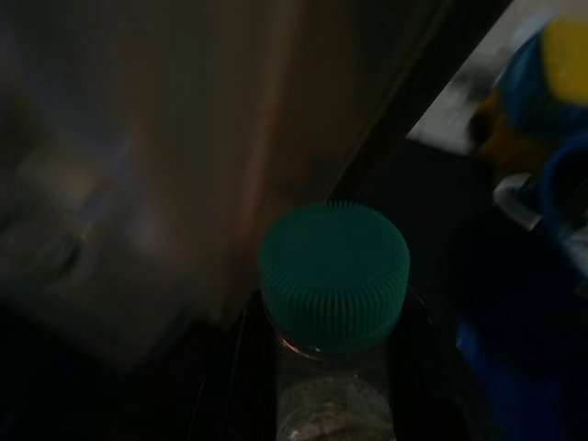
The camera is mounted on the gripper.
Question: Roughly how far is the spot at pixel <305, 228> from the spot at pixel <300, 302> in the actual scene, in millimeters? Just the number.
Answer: 18

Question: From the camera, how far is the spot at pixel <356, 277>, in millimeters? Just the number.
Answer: 69

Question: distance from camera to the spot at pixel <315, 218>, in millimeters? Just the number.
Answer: 80

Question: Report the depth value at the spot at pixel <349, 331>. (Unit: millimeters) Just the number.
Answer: 67

